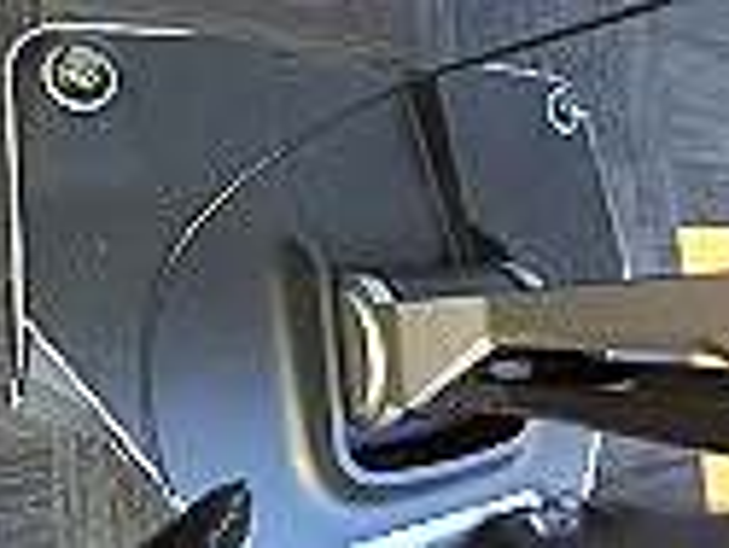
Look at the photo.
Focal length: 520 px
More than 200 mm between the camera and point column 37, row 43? yes
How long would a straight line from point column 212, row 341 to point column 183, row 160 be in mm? About 156 mm, straight-line.
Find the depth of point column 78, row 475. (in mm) Estimated at 617 mm.
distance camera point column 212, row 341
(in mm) Estimated at 410 mm.
